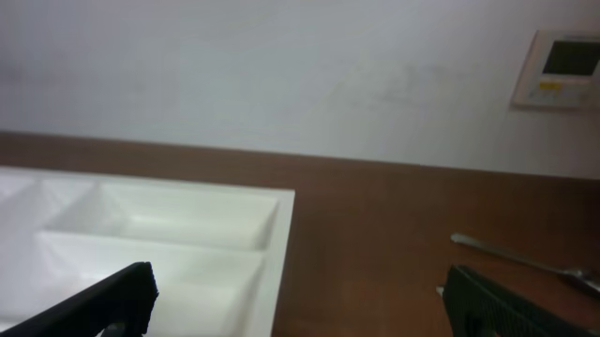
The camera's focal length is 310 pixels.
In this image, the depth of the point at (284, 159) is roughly 60.9 cm.
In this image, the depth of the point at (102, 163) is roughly 55.4 cm.
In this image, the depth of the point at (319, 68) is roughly 56.6 cm.
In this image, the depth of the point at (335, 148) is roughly 62.4 cm.
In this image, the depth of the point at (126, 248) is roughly 31.2 cm.
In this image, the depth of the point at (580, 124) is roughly 55.1 cm.
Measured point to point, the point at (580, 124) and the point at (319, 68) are 49.0 cm apart.
